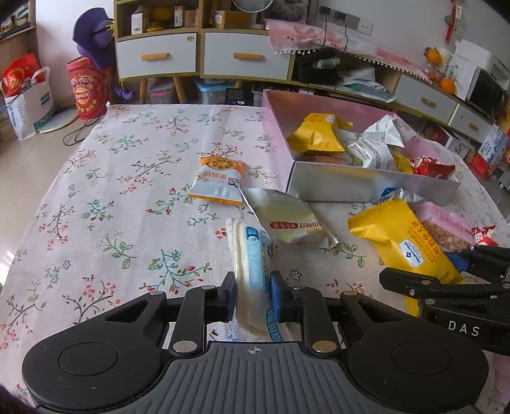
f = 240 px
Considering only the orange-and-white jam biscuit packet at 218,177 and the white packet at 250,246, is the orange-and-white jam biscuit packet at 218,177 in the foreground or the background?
the background
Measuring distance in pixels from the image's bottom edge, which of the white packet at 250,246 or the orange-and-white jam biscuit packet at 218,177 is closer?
the white packet
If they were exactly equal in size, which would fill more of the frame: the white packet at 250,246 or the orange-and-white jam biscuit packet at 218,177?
the white packet
